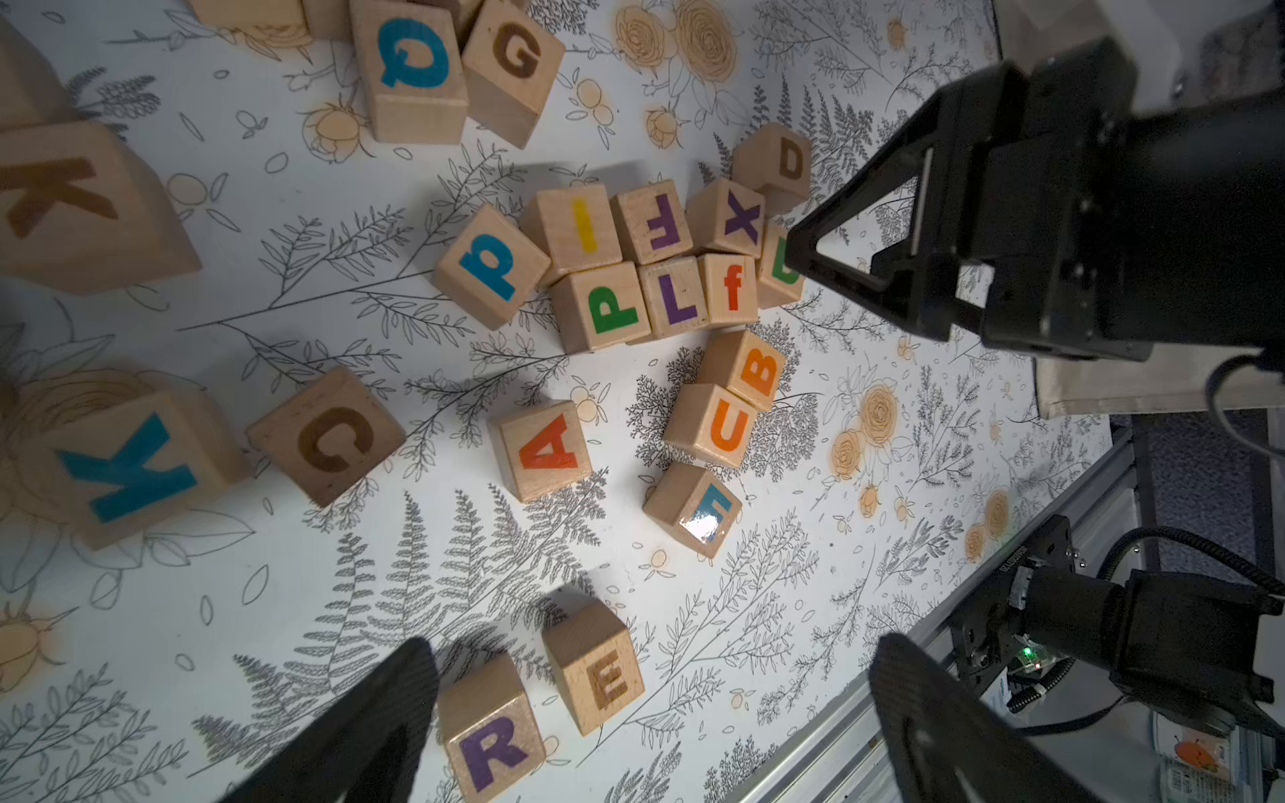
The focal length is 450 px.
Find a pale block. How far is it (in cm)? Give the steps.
Pixel: (711, 419)
Edge pixels: (672, 410), (750, 435)
Size in pixels = √((750 − 672)² + (435 − 410)²) = 82 px
Actual size ≈ 3.9 cm
Depth = focal length × actual size / size in pixels = 450 × 3.9 / 82 = 21.4 cm
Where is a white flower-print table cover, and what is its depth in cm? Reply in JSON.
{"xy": [181, 645], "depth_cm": 14.2}
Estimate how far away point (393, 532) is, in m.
0.17
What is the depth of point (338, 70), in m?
0.16
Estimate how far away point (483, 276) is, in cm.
15.8
